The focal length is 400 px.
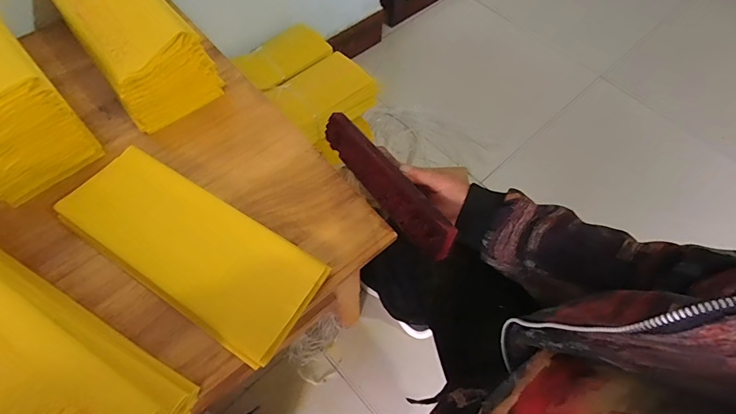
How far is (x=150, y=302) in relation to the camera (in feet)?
1.525

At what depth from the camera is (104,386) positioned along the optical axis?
336 mm

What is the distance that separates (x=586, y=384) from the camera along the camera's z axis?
0.259m

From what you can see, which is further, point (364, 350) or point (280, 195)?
point (364, 350)

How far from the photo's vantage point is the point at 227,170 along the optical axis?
546 mm

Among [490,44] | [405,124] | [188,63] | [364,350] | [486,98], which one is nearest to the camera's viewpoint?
[188,63]

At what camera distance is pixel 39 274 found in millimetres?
471

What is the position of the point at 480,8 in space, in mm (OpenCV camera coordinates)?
(390, -686, 1395)

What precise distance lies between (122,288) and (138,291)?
0.067 ft

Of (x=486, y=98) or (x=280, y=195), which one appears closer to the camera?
(x=280, y=195)

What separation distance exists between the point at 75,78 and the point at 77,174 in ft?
0.596

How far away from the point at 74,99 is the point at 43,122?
0.170m

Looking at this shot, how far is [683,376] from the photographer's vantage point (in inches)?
7.88

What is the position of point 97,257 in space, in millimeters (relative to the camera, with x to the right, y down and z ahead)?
(-331, 62, 494)

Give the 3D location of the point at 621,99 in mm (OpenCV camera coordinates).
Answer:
(803, -341, 1280)

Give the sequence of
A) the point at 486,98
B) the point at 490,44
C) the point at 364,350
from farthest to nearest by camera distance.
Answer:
the point at 486,98 > the point at 490,44 > the point at 364,350

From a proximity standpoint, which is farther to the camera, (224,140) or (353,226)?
(224,140)

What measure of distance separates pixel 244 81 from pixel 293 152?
158mm

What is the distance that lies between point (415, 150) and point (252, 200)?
26.46 inches

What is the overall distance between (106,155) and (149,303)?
0.232 m

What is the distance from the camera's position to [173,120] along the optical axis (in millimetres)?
582

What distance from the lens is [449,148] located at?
1135 mm

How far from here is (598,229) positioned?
40.9 centimetres
